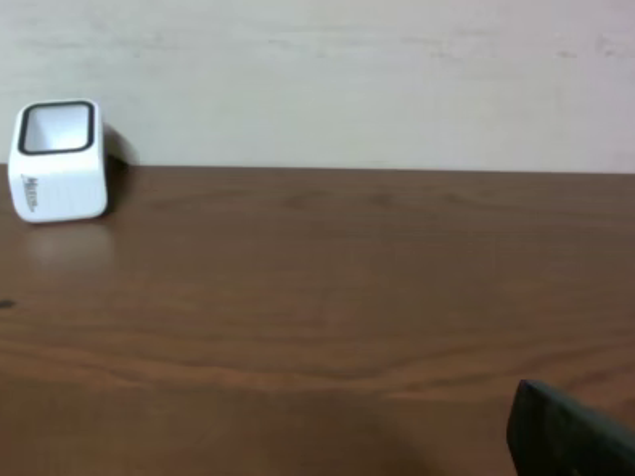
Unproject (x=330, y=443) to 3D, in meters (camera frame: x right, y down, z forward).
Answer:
(0.006, 0.113, 0.290)

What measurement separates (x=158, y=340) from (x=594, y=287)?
336mm

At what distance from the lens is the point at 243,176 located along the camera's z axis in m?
0.59

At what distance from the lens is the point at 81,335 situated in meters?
0.34

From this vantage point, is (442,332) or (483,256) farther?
(483,256)

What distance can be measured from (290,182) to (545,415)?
1.644 feet

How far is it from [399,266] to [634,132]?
34.8 centimetres

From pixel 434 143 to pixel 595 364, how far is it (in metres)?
0.32

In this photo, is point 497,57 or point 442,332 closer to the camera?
point 442,332

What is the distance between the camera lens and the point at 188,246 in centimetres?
45.3

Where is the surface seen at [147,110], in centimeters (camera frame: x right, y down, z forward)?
(-19.4, -14.6, 57.3)

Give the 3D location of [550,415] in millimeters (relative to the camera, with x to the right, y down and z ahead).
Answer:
(37, 29, 90)

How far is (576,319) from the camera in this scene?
403 millimetres

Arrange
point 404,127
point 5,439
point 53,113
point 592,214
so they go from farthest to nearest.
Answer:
point 404,127 > point 592,214 > point 53,113 > point 5,439

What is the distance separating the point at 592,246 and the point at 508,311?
0.14 meters

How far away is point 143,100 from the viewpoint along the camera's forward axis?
1.860 ft

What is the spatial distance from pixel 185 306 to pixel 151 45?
0.31 meters

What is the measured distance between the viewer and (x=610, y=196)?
0.59 meters

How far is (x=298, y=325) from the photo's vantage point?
0.37 meters

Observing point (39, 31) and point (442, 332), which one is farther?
point (39, 31)

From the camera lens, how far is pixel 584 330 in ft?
1.29

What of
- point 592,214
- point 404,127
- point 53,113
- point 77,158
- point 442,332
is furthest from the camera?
point 404,127

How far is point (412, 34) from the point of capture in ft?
1.80
